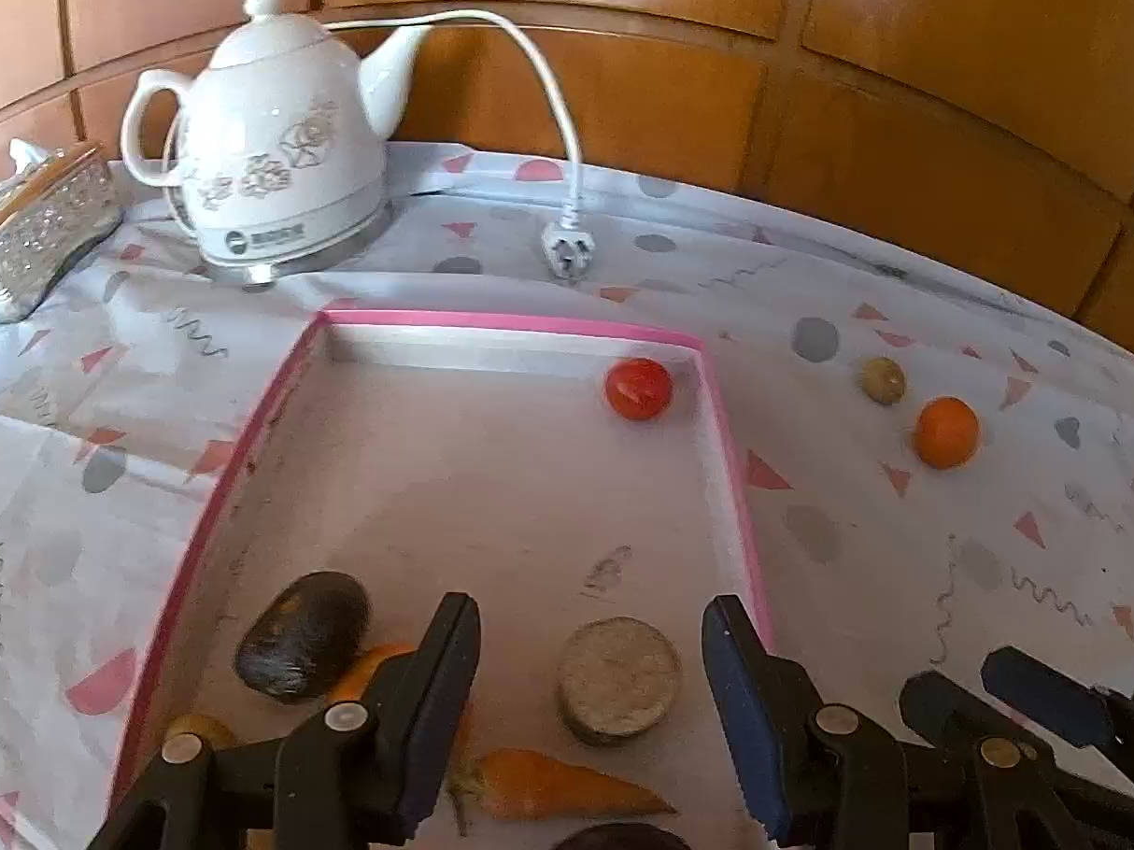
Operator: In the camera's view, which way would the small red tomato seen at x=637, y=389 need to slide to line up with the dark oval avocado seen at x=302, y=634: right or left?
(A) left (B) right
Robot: (A)
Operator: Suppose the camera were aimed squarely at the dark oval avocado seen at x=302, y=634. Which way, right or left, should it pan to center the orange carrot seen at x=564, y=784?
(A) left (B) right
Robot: (B)
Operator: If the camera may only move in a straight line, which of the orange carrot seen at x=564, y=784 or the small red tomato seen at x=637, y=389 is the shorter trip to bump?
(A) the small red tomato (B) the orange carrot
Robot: (B)
